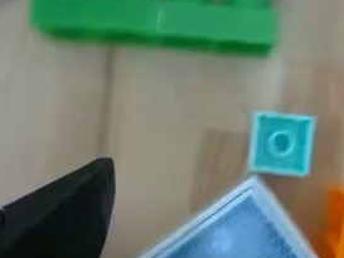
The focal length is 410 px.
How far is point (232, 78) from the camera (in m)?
0.240
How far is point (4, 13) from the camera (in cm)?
23.6
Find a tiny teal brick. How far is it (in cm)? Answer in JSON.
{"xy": [281, 143], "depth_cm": 22.1}
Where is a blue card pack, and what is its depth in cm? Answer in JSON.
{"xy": [223, 256], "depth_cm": 22.4}
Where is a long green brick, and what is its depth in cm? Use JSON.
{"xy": [154, 10], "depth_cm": 20.7}
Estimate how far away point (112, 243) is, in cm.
24.0
